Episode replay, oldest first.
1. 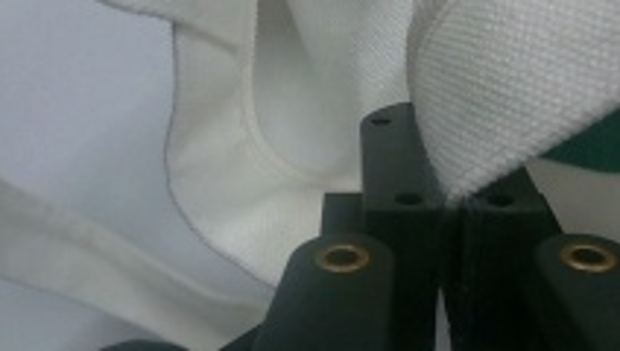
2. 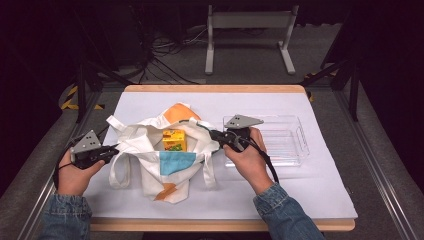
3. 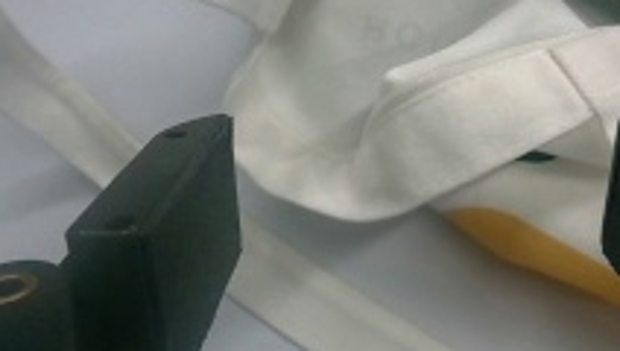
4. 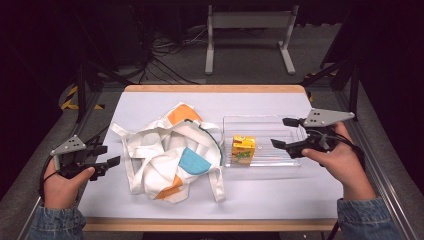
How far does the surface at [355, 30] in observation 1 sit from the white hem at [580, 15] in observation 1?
0.101 m.
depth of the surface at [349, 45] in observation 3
0.217 m.
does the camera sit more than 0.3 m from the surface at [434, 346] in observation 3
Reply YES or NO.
NO.
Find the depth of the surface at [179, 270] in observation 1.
0.200 m.
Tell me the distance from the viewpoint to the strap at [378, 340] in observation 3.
0.198 m.
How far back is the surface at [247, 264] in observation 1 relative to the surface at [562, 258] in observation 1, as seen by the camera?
0.097 m.
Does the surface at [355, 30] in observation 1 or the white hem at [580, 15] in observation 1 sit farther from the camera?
The surface at [355, 30] in observation 1.
